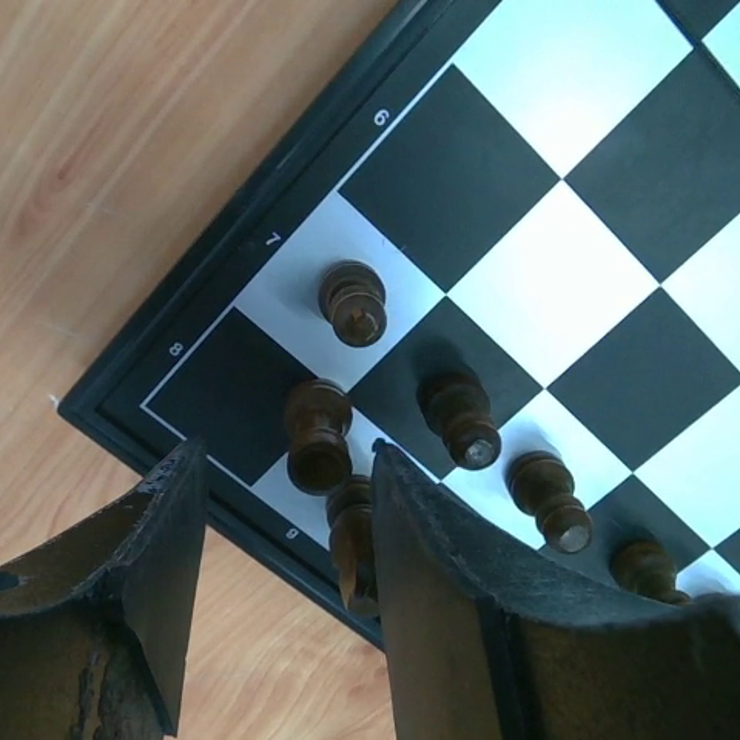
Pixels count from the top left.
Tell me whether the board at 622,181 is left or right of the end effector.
Right.
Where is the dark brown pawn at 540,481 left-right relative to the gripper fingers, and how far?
2.4 inches to the right.
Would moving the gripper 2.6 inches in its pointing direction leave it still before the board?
No.
